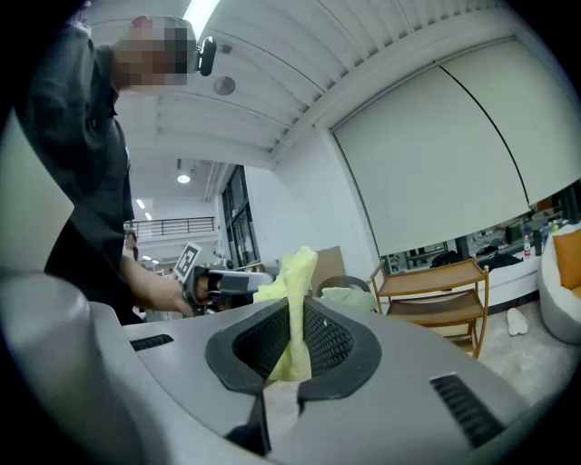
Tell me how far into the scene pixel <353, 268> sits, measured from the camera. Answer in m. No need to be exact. about 1.5 metres
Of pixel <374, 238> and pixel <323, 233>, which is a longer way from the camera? pixel <323, 233>
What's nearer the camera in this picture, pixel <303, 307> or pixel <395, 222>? pixel <303, 307>
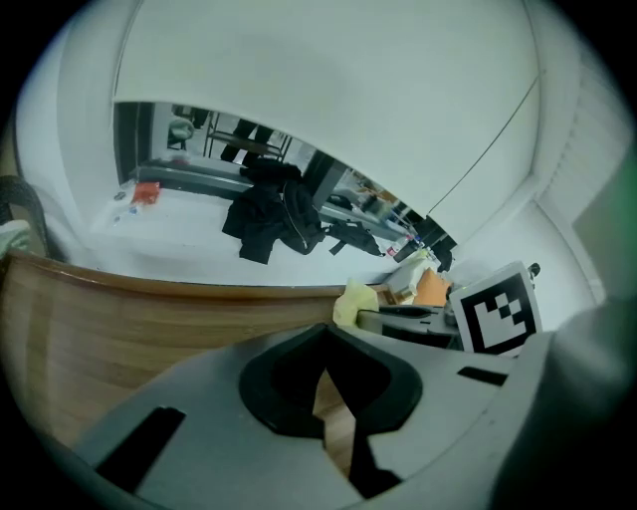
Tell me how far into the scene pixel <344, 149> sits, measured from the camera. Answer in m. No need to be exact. about 0.5 metres
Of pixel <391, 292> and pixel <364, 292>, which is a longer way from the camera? pixel <391, 292>
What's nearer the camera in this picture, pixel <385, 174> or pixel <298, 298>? pixel <298, 298>
